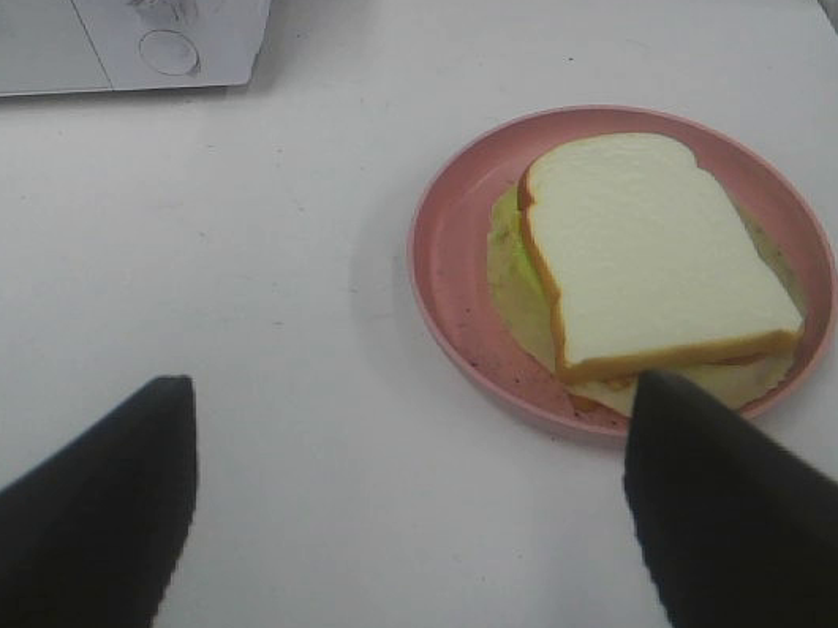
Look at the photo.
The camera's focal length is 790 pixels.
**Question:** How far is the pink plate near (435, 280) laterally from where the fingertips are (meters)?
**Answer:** 0.019 m to the right.

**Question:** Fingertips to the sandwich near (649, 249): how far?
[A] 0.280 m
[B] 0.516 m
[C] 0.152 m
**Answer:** [A]

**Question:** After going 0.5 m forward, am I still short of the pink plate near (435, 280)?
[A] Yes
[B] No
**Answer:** [B]

